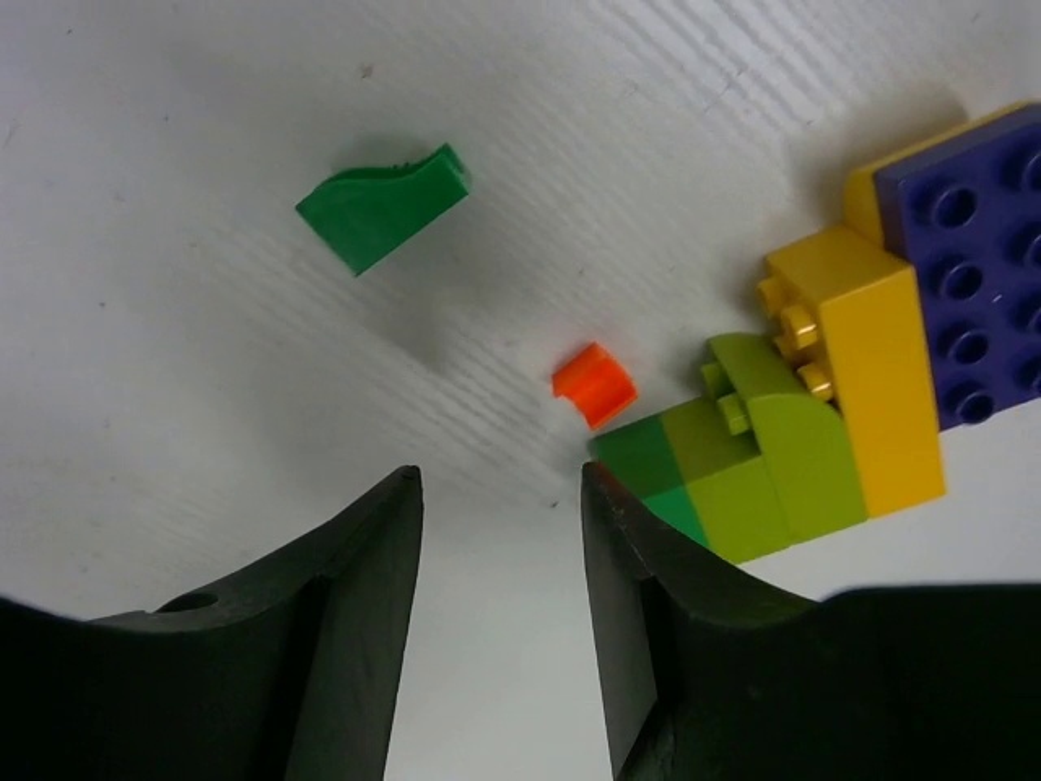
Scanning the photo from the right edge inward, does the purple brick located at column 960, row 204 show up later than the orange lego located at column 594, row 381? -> no
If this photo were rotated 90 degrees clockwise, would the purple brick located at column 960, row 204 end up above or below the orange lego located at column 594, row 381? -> below
